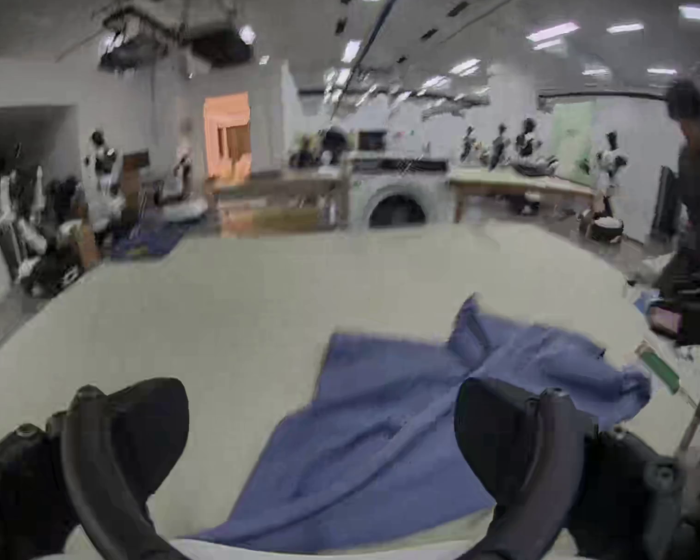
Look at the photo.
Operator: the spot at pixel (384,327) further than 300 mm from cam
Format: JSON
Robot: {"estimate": true}
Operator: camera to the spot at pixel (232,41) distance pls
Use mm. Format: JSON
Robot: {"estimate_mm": 3177}
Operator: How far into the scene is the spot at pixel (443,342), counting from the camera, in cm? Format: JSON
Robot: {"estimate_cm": 48}
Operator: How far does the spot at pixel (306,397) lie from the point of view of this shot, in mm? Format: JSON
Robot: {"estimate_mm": 369}
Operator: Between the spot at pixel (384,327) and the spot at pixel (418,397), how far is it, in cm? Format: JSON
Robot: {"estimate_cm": 19}
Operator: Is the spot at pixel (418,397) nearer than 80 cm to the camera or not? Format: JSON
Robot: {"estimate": true}
